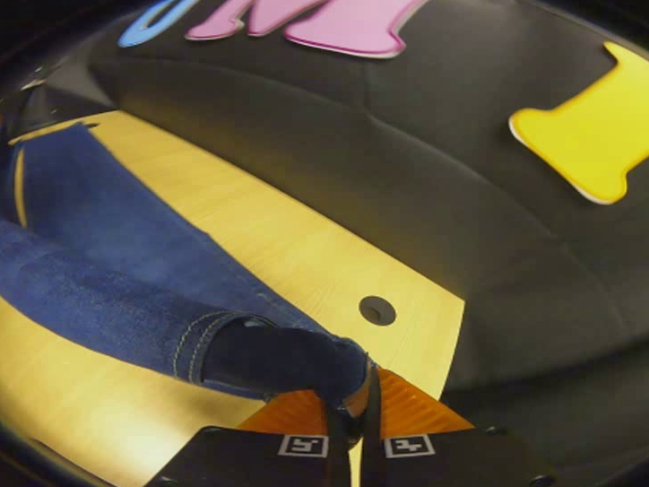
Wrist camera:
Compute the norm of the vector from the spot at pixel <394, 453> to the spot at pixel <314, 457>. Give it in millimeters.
around 24 mm
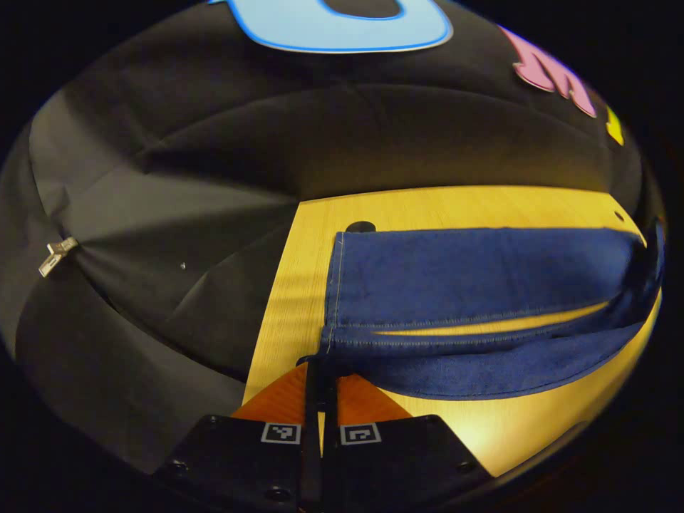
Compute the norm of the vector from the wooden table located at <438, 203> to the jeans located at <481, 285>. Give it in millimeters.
around 235 mm
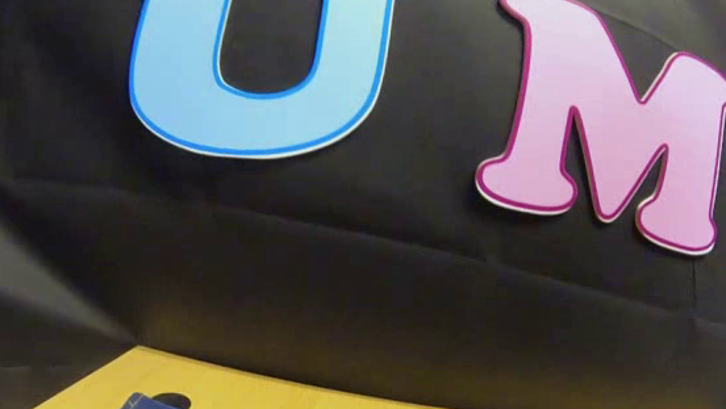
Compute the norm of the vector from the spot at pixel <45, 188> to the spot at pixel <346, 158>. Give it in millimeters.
around 422 mm
